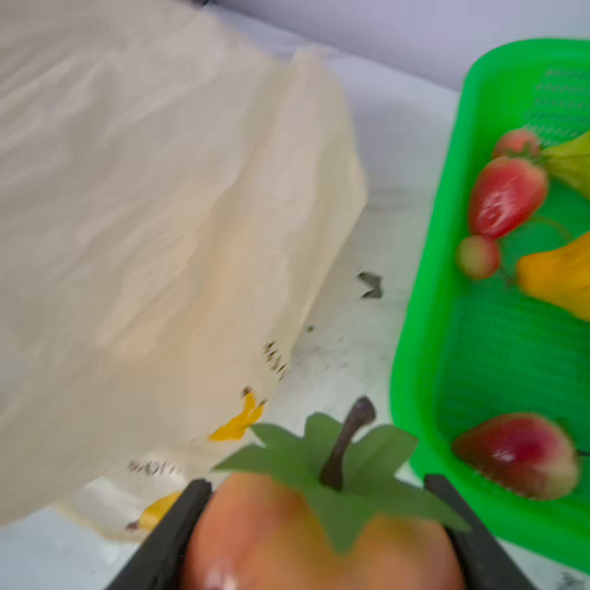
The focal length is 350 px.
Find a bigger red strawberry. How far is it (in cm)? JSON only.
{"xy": [510, 190], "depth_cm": 30.3}
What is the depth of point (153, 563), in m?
0.06
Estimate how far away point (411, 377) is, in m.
0.21
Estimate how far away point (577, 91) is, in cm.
31.6
